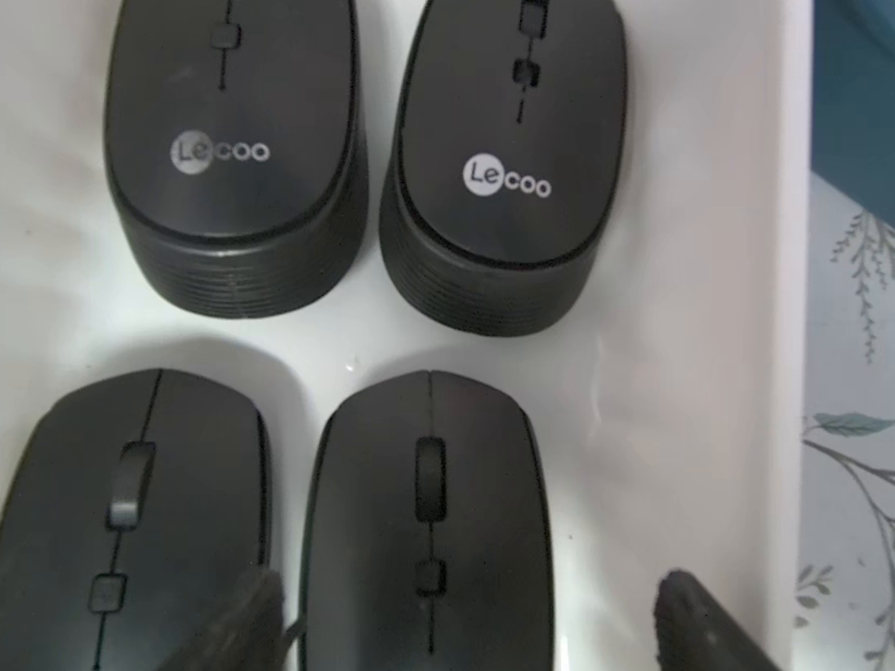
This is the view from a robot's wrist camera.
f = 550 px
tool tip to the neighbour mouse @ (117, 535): 7.9 cm
